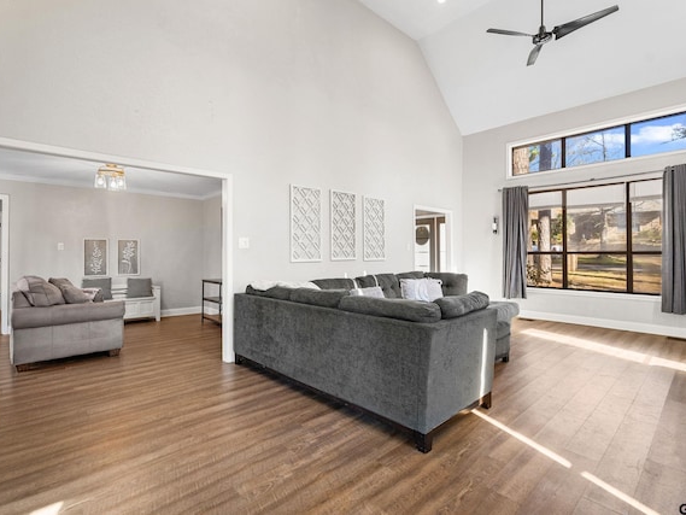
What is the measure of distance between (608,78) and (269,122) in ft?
17.5

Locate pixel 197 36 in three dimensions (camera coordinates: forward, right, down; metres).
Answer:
(3.78, -1.56, -2.36)

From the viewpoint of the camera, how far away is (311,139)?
4789 mm

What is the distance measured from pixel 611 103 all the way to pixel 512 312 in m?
4.30

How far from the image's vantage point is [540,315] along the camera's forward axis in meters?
6.36

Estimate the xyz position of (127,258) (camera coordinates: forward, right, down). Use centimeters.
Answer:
(688, -416, 2)

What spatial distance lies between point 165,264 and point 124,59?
15.6 ft

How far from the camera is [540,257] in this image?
649 cm

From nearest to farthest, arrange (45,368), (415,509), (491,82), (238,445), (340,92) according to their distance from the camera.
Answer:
(415,509), (238,445), (45,368), (340,92), (491,82)

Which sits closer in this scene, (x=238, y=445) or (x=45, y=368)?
(x=238, y=445)

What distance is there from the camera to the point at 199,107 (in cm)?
380

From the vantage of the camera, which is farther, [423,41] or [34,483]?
[423,41]

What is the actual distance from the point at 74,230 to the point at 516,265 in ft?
26.5

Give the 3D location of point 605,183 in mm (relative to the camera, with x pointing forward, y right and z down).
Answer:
(5652, 4357, -1218)

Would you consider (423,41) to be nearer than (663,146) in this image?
No

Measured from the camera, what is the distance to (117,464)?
2.05 meters

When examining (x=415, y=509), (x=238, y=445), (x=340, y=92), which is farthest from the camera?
(x=340, y=92)

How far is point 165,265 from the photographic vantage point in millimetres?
7333

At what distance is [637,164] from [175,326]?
7.95m

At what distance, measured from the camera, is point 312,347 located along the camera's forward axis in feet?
9.57

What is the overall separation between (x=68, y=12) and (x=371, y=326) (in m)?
3.67

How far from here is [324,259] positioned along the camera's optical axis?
4979 millimetres

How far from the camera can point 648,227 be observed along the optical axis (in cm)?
535
